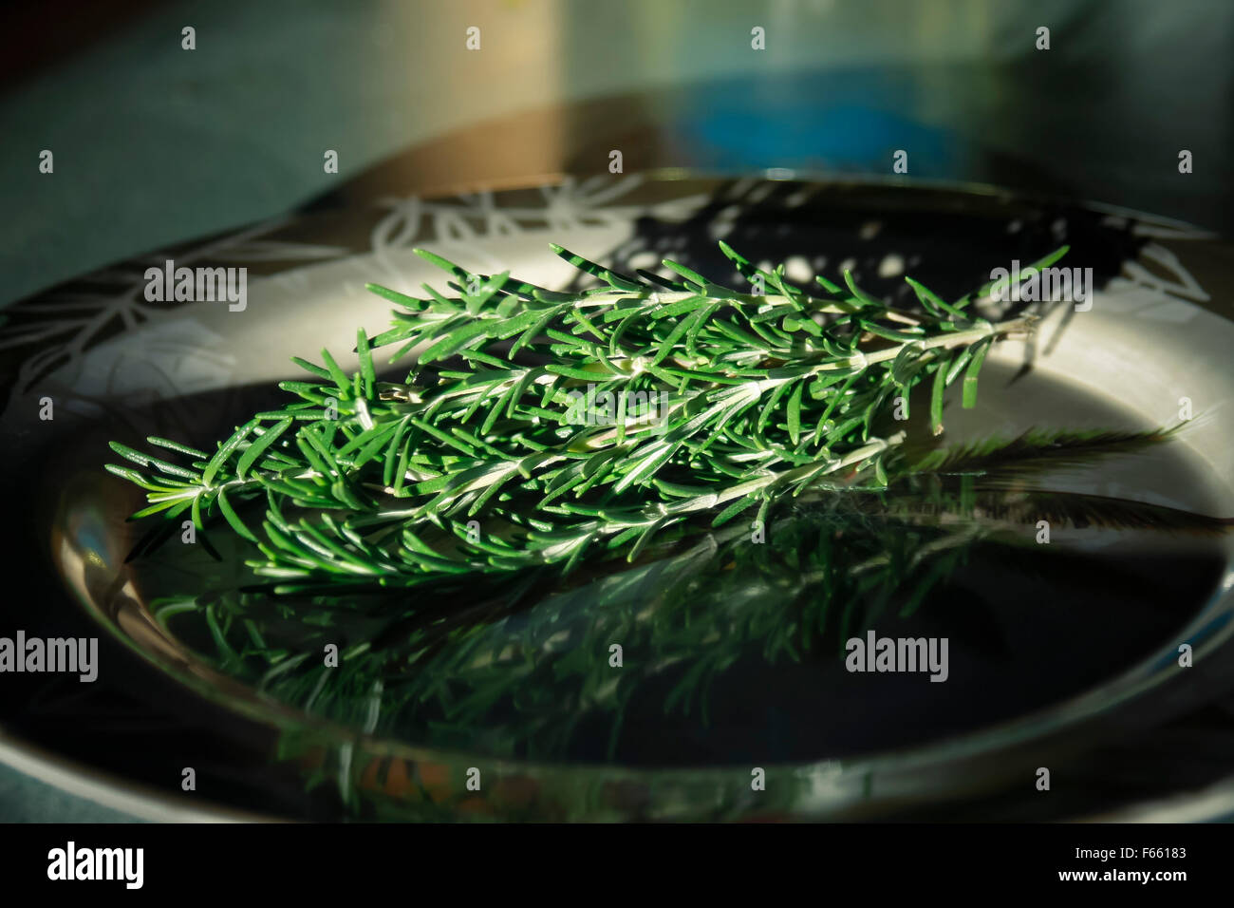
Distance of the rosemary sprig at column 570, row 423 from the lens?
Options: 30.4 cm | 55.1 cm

30.4 cm

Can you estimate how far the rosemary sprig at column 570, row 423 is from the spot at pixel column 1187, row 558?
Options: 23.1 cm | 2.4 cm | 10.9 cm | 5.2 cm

10.9 cm

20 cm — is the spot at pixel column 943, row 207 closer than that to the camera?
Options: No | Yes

No

